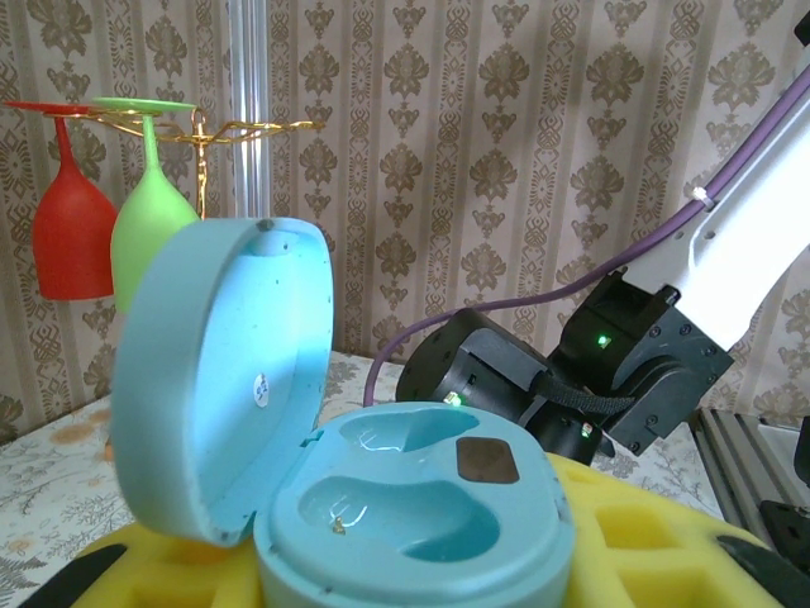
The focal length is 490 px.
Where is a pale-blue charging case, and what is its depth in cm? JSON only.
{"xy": [395, 506], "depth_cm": 6.7}
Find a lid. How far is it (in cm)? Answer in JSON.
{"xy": [225, 347], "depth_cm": 6.7}
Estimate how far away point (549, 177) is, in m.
0.679
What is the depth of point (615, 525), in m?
0.068
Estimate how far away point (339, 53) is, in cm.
73.5
